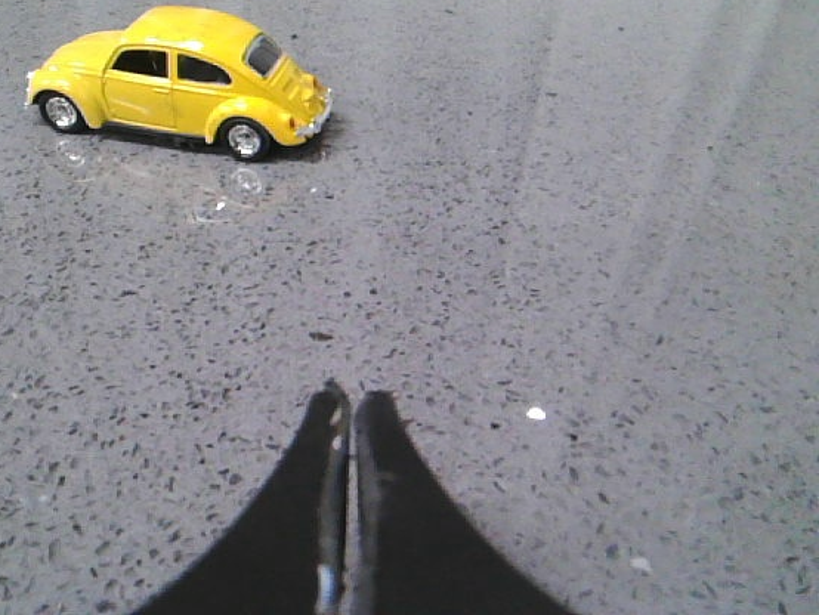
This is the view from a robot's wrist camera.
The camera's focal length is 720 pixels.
[INFO] the yellow beetle_width: 0.047 metres
[INFO] depth reading for the yellow beetle: 0.248 metres
[INFO] the yellow beetle length estimate: 0.102 metres
